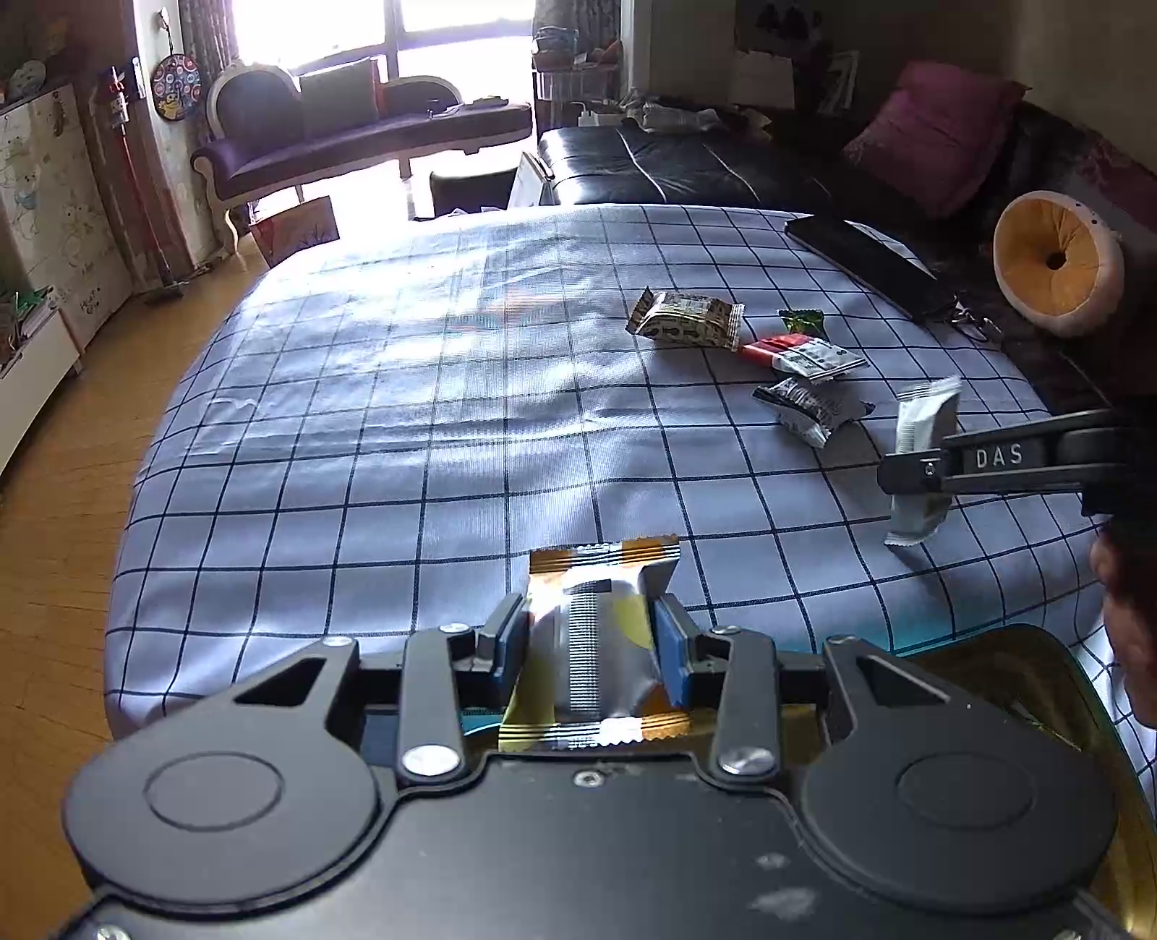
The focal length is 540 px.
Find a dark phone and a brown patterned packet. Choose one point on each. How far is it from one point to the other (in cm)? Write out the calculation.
Dark phone: at (833, 239), depth ≈ 43.0 cm
Brown patterned packet: at (669, 314), depth ≈ 32.3 cm
Gap in the image plane ≈ 21.0 cm
Depth gap = 43.0 − 32.3 = 10.7 cm
Distance = √(gap in the image plane² + depth gap²) = √(21.0² + 10.7²) = 23.6 cm
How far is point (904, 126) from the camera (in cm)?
133.0
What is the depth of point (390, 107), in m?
2.08
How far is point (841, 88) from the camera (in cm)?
170.8
